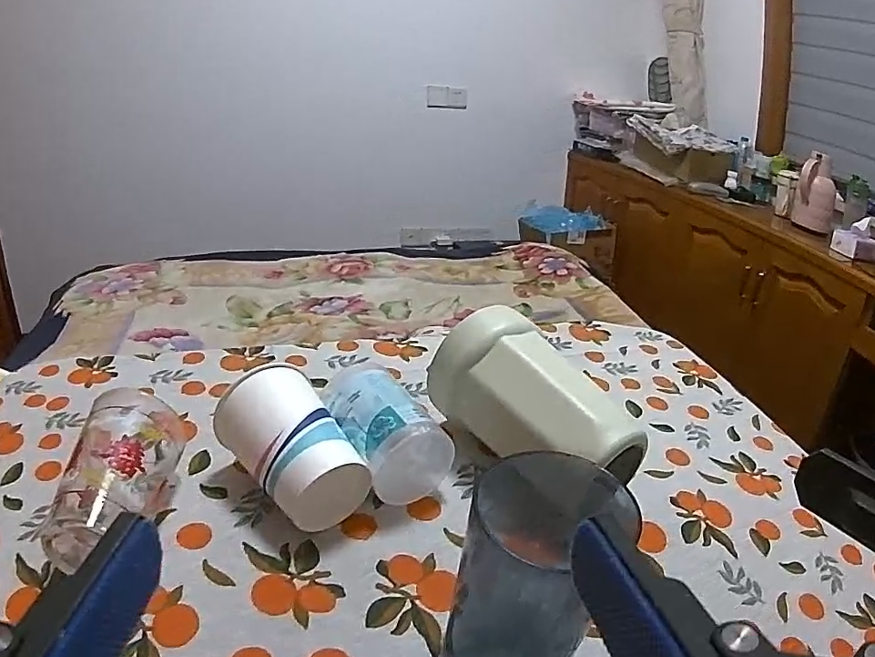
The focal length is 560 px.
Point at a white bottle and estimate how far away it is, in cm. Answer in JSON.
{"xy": [400, 442], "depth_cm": 31.2}
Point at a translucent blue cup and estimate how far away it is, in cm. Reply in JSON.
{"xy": [516, 622], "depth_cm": 19.1}
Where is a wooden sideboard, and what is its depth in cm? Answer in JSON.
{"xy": [789, 318], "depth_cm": 122.9}
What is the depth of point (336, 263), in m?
1.484
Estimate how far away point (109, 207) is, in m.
2.049
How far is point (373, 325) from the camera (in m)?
1.165
